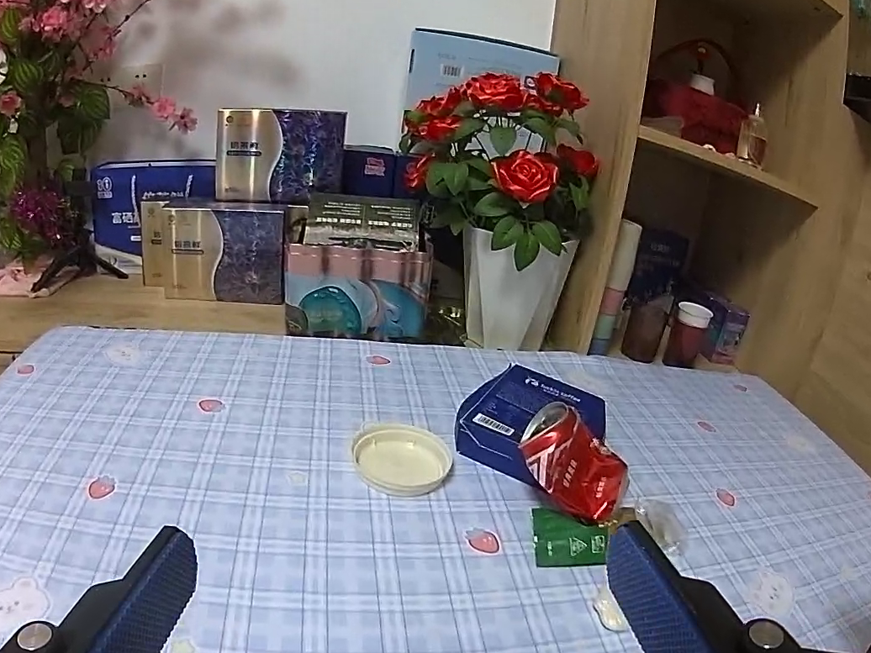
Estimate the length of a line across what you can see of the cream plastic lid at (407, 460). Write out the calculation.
Physical size ~ 9.1 cm
Edge pixels: (353, 460), (452, 460)
Size in the image = 452 - 353 = 99 px
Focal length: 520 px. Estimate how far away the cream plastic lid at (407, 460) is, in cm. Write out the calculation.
Distance = focal length * physical size / size in the image = 520 * 9.1 / 99 = 47.8 cm
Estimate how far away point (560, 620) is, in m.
0.33
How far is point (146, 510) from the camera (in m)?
0.37
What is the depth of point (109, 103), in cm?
79.9
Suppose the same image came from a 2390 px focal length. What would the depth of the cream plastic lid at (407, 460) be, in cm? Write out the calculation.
Distance = focal length * physical size / size in the image = 2390 * 9.1 / 99 = 219.7 cm
